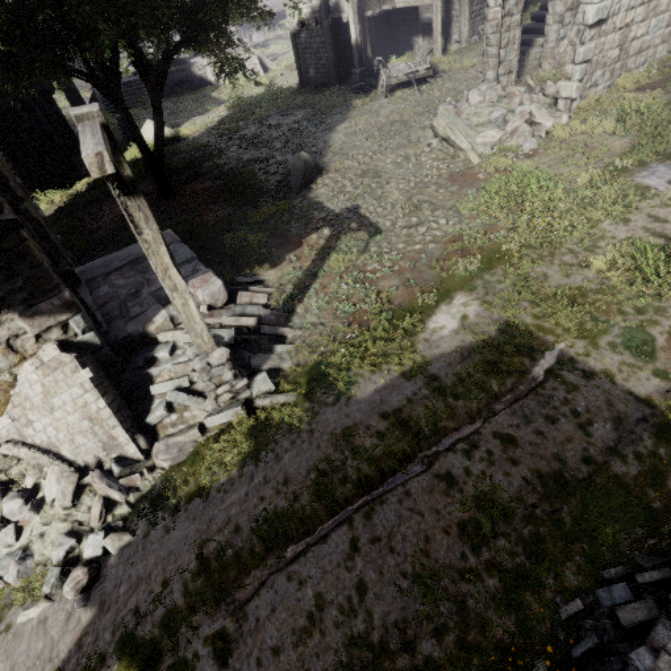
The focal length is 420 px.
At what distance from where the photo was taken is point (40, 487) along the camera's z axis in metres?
6.97

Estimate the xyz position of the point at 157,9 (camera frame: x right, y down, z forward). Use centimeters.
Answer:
(-484, -887, 1098)

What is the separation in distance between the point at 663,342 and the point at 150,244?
284 inches

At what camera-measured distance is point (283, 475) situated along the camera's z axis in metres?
6.15

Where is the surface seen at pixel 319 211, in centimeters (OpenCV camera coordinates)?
(-45, -346, 1140)

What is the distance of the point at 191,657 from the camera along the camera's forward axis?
497 centimetres

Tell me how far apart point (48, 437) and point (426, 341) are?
6262 mm

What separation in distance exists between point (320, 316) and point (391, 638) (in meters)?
5.31

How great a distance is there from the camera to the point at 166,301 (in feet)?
27.2

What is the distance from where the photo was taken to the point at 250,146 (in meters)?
17.1

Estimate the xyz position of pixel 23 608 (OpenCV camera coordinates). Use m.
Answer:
(-4.03, 3.50, 5.78)

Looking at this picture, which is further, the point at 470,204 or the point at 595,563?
the point at 470,204

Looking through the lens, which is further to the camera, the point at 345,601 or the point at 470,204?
the point at 470,204

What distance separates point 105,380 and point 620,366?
7828 mm

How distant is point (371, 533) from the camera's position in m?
5.35

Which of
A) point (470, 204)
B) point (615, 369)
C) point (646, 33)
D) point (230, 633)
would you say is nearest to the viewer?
point (230, 633)

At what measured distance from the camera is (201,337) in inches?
253

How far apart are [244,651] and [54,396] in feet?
15.0

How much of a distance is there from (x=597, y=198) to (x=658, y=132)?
10.6 feet

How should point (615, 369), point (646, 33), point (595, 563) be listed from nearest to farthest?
point (595, 563) → point (615, 369) → point (646, 33)

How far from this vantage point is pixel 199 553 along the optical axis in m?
5.64

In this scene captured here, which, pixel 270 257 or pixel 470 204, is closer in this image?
pixel 470 204

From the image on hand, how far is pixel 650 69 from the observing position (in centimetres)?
1172
